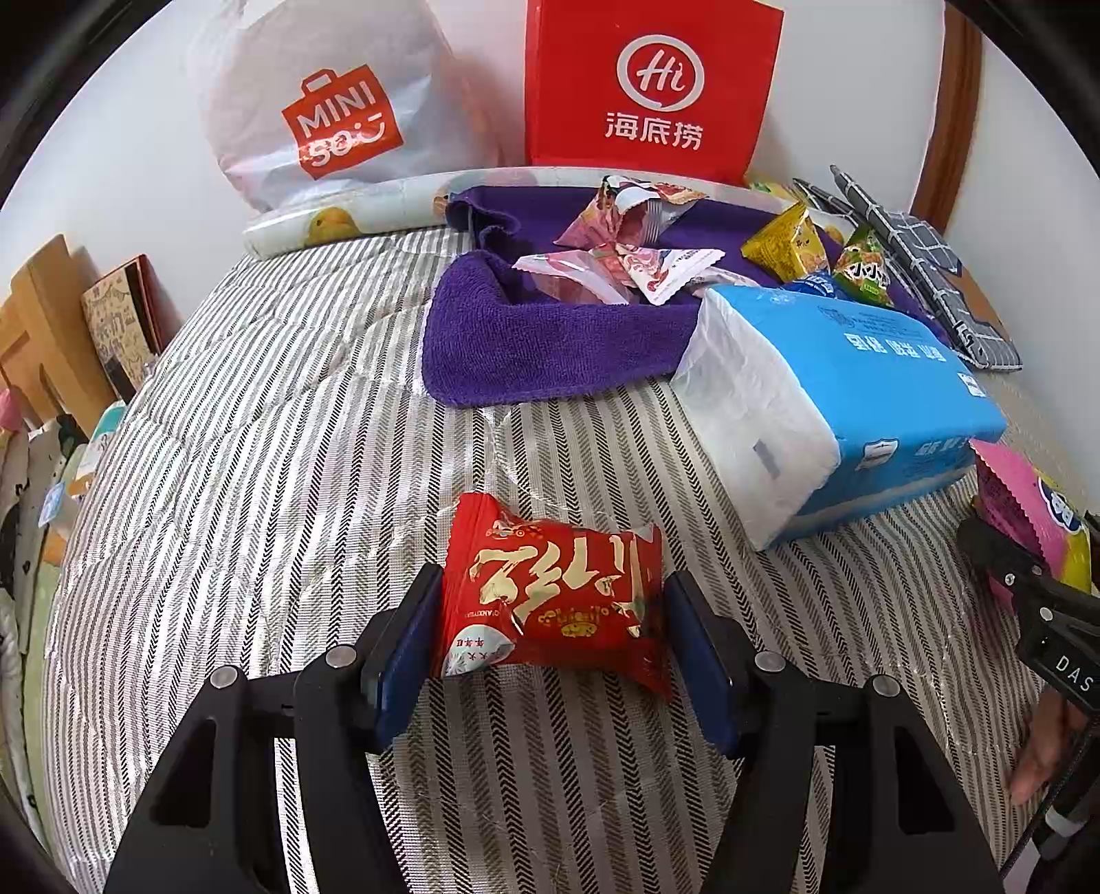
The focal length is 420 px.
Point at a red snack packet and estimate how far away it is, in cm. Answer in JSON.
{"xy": [555, 594], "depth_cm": 9.5}
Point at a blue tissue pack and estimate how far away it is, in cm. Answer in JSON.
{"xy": [826, 411], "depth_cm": 9.9}
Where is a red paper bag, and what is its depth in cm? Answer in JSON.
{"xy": [662, 110], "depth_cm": 28.1}
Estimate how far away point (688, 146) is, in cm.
31.1
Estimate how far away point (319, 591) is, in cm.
11.6
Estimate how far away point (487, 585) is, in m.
0.097
